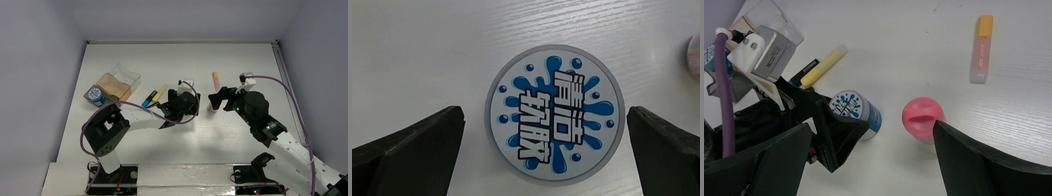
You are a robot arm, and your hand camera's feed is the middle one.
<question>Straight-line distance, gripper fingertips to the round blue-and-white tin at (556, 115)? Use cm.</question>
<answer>1.8 cm</answer>
